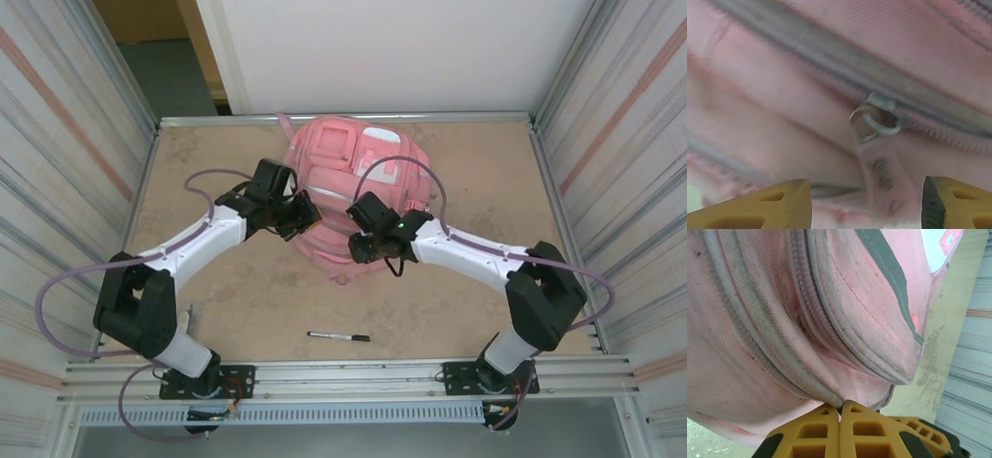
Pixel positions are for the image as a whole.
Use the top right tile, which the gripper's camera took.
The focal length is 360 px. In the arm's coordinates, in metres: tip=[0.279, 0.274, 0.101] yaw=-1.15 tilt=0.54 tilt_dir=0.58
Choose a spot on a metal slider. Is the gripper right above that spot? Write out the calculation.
Metal slider: at (878, 115)
Going straight down, the gripper lands at: (872, 184)
Gap right in the picture ~ 0.003 m
Gap up in the picture ~ 0.021 m
Picture right, in the arm's axes = (cos(yaw), sin(yaw)) = (cos(-1.15), sin(-1.15)) = (0.408, -0.913)
Picture up, in the arm's axes = (-sin(yaw), cos(yaw)) = (0.913, 0.408)
Move = gap right * picture right + gap up * picture up = 0.003 * (0.408, -0.913) + 0.021 * (0.913, 0.408) = (0.020, 0.006) m
Goal = tip + move = (0.279, 0.274) + (0.020, 0.006) = (0.299, 0.280) m
Distance to move = sqrt(0.020**2 + 0.006**2) = 0.021 m
Lined up (within 0.02 m)? 0.021 >= 0.02, so no
